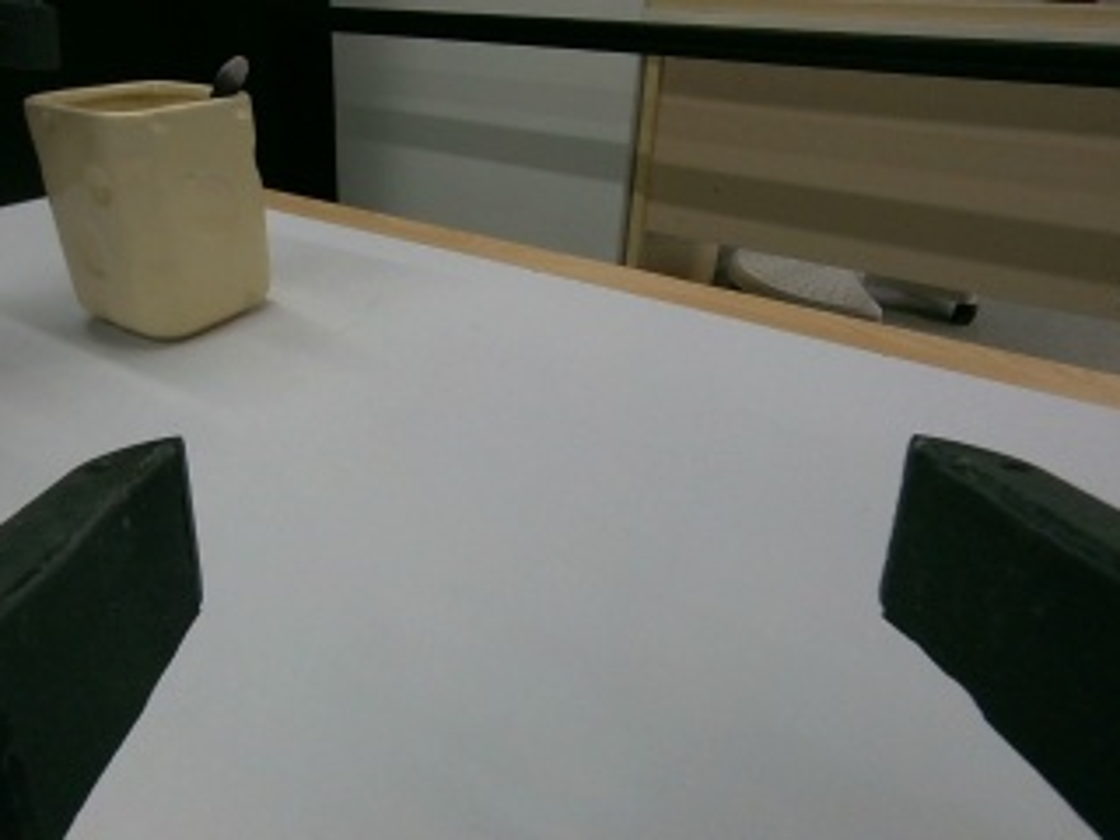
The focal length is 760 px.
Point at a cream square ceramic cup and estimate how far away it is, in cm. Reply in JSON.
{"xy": [145, 148], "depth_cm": 32.7}
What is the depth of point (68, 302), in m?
0.42
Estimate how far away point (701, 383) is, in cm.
34.9
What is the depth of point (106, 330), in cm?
39.1
